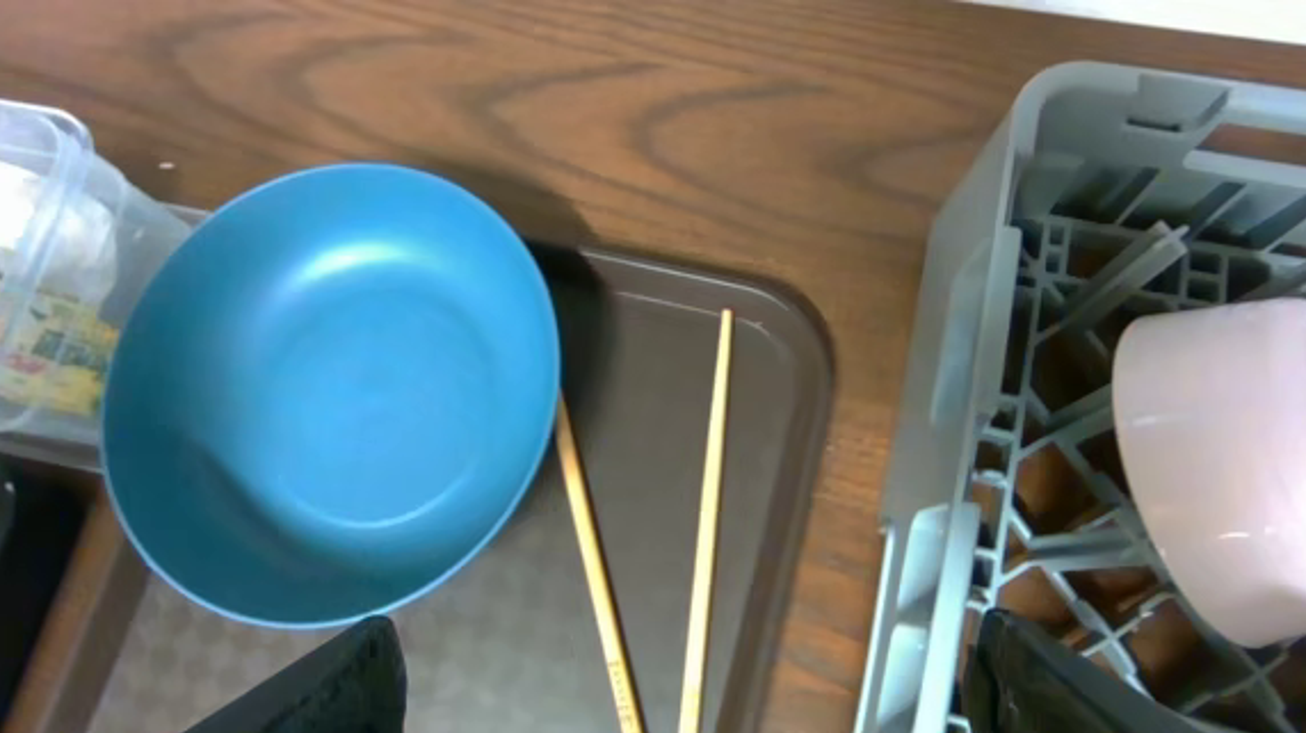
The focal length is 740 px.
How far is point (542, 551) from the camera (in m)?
0.334
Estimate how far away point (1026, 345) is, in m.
0.324
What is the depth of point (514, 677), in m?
0.322
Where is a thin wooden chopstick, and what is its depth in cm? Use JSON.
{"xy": [697, 635], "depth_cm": 31.6}
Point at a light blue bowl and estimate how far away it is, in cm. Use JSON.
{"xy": [332, 398], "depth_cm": 35.8}
